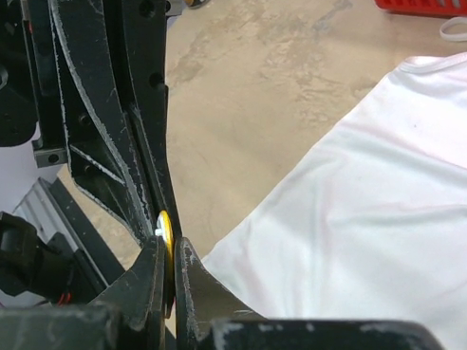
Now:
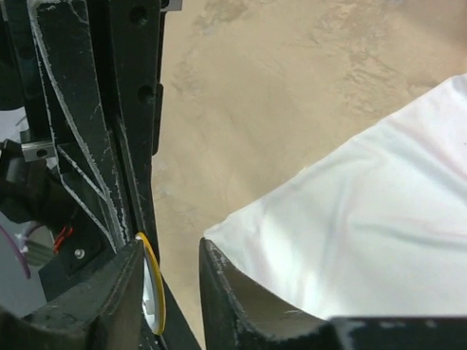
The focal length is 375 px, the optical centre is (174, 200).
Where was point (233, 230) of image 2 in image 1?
[222, 257]
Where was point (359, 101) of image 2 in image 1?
[313, 114]
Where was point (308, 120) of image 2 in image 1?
[272, 142]
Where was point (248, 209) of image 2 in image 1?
[232, 233]
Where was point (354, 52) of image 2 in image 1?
[300, 77]
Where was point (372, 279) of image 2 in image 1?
[363, 270]
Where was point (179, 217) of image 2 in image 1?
hidden
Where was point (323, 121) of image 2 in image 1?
[285, 140]
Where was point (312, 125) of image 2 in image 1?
[277, 145]
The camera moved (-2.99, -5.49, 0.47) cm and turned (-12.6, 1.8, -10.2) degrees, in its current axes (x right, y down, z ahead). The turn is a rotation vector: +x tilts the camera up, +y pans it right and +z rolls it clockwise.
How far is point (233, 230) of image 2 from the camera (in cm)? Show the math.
Same point in image 1: (222, 257)
Lens distortion: small
Corrected for the turn = (222, 257) rotated by (12.6, -1.8, 10.2) degrees = (206, 181)
Parallax in y = 181 − 230 = -49 px
Pixels from centre = 181 − 200 = -19 px
Depth = (focal length × move down − pixels from centre × move ahead) ÷ parallax = (375 × (-5.49) − (-19) × 0.47) ÷ (-49) = (-2058.75 − (-8.93)) ÷ (-49) = -2049.82 ÷ (-49) = 41.8 cm
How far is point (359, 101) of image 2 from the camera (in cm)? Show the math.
Same point in image 1: (313, 114)
Lens distortion: small
Corrected for the turn = (313, 114) rotated by (12.6, -1.8, 10.2) degrees = (330, 51)
Parallax in y = 51 − 101 = -50 px
Pixels from centre = 51 − 200 = -149 px
Depth = (focal length × move down − pixels from centre × move ahead) ÷ parallax = (375 × (-5.49) − (-149) × 0.47) ÷ (-50) = (-2058.75 − (-70.03)) ÷ (-50) = -1988.72 ÷ (-50) = 39.8 cm
